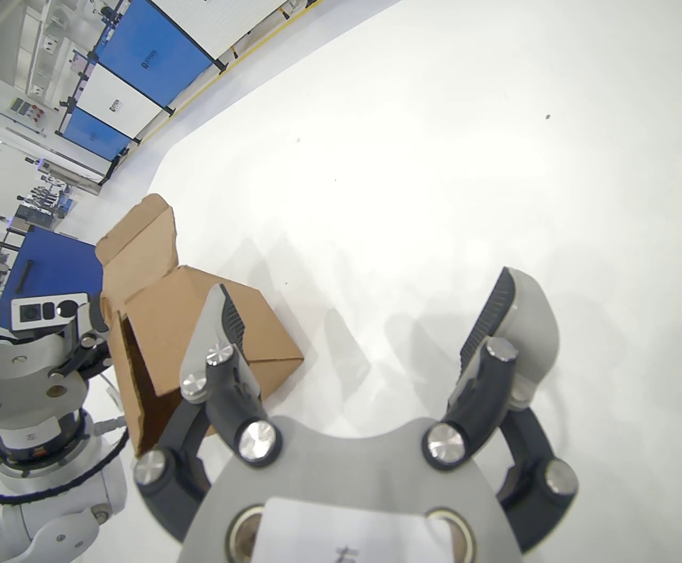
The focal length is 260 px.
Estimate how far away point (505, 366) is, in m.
0.07
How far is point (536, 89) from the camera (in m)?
0.18
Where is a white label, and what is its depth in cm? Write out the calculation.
Location: (294, 530)
Edge pixels: (258, 530), (449, 530)
Size in pixels = 449 − 258 = 191 px
Real size ≈ 3.4 cm
Distance = focal length × real size / size in pixels = 260 × 3.4 / 191 = 4.6 cm
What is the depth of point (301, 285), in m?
0.23
